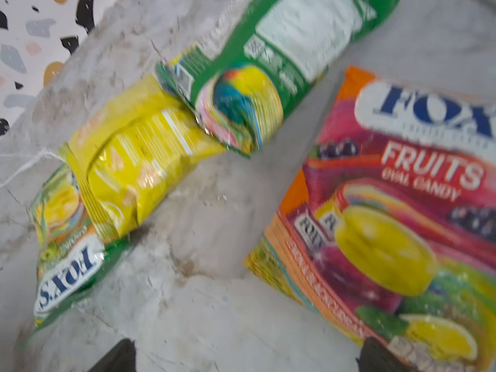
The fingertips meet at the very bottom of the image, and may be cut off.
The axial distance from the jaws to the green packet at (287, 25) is 15.4 centimetres.
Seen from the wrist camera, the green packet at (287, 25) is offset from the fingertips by 2.7 centimetres right.
